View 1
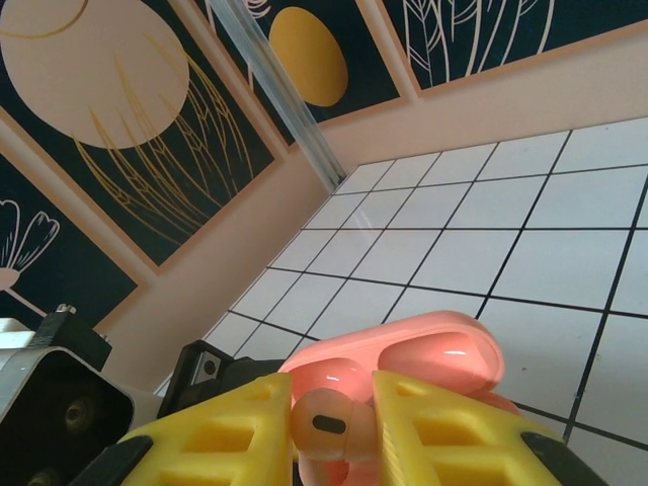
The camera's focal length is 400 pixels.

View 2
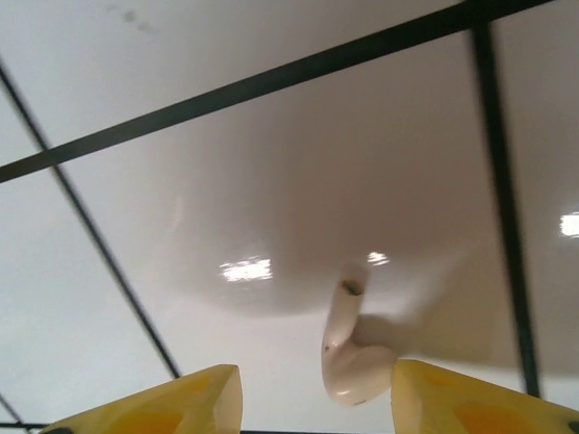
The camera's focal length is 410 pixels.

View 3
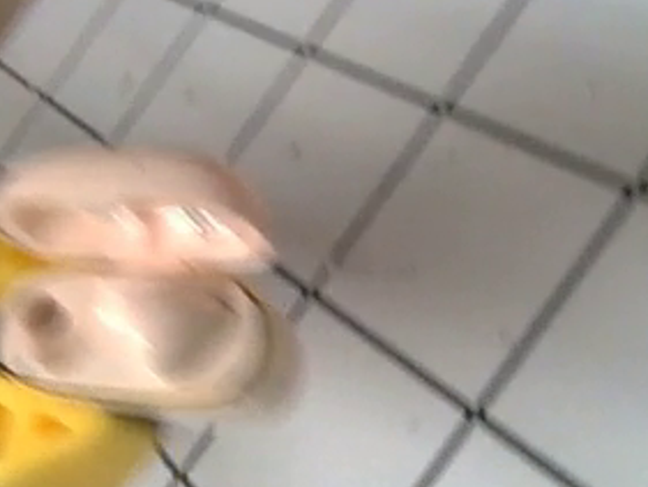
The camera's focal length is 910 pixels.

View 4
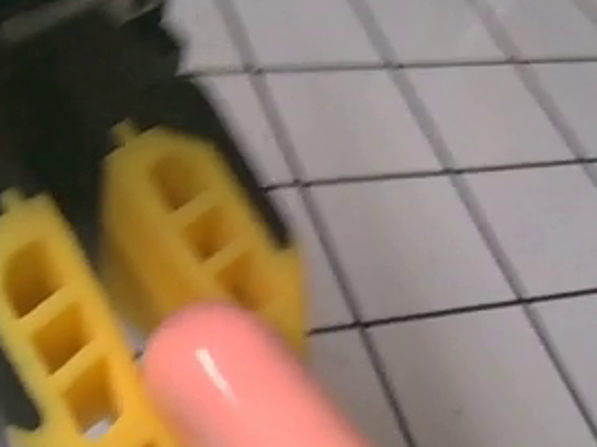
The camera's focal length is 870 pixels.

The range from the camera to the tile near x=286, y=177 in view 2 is 86 mm.
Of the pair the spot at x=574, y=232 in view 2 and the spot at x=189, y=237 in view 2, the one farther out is the spot at x=189, y=237 in view 2.
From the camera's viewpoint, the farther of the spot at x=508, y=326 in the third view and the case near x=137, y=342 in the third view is the spot at x=508, y=326 in the third view.
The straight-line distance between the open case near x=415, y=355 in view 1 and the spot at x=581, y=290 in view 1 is 317 mm.
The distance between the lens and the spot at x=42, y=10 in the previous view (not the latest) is 665 mm.
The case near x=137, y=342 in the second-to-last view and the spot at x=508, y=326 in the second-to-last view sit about 224 mm from each other.
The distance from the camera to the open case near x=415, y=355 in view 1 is 98 mm.
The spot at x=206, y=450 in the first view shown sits 71 mm from the camera.
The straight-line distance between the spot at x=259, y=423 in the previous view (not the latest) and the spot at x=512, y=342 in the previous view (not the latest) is 115 mm.
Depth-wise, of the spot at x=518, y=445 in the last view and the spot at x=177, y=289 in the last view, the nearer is the spot at x=177, y=289 in the last view.
